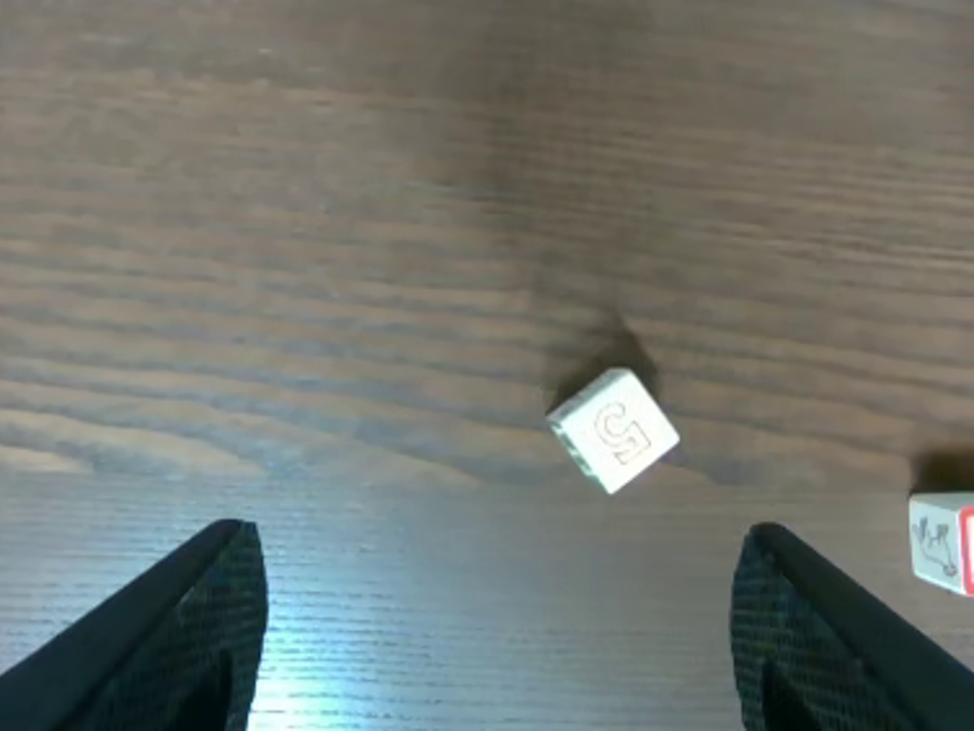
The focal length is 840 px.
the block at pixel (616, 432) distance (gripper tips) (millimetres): 190
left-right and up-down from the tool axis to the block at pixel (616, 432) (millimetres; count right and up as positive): 42, -100
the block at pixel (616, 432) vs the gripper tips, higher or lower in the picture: higher
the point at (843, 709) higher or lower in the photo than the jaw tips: lower
